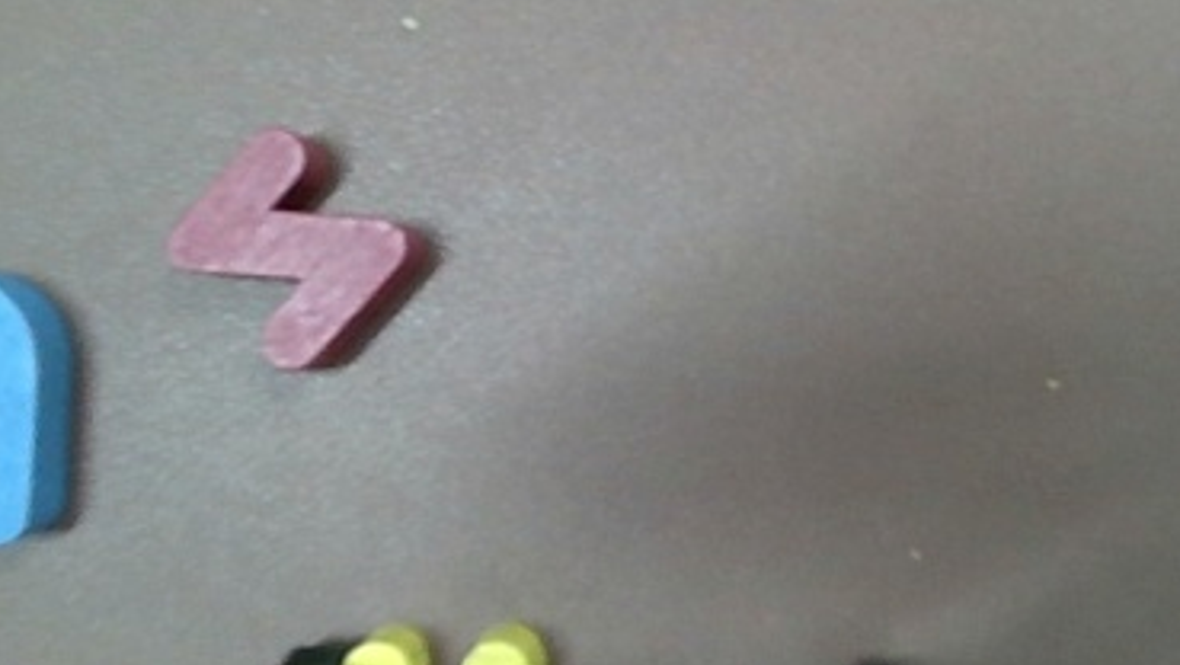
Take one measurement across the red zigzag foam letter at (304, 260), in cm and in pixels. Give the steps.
True size ~ 2.5 cm
Opposite edges: (218, 179), (370, 322)
Apparent size = sqrt((370 - 218)**2 + (322 - 179)**2) = 209 px
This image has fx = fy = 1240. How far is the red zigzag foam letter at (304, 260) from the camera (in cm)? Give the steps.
Depth = focal length * true size / apparent size = 1240 * 2.5 / 209 = 14.8 cm
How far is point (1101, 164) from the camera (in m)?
0.150
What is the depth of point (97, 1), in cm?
16.0
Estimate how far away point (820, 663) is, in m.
0.150
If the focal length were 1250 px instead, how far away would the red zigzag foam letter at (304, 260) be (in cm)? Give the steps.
Depth = focal length * true size / apparent size = 1250 * 2.5 / 209 = 15.0 cm
